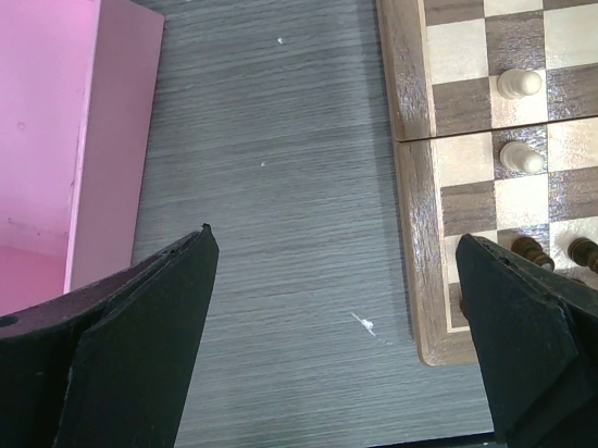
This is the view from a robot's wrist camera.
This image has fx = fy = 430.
> To close the horizontal gap between the dark pawn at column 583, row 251 and the gripper by moving only the dark pawn, should it be shifted left or right?
A) right
B) left
B
> If this photo were rotated a quarter turn anticlockwise, which part would the dark pawn end up in, bottom or top?
A) top
B) bottom
A
